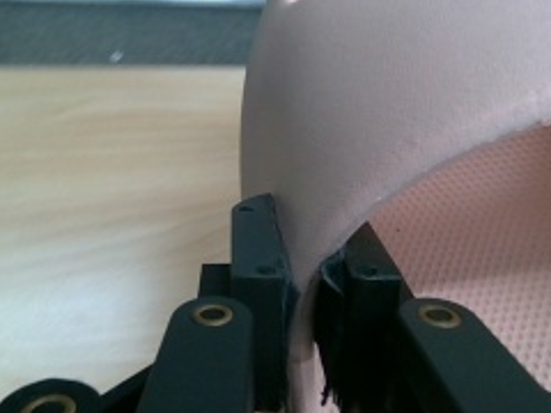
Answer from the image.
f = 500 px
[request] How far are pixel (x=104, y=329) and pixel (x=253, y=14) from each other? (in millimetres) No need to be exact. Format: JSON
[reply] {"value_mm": 1103}
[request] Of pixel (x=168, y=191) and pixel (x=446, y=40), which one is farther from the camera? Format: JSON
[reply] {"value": "pixel (x=168, y=191)"}
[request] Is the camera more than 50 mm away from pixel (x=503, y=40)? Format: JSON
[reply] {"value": true}
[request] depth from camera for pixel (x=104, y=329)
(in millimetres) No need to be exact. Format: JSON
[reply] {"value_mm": 270}
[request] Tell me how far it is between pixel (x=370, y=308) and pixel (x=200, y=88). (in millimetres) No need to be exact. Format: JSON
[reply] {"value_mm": 290}
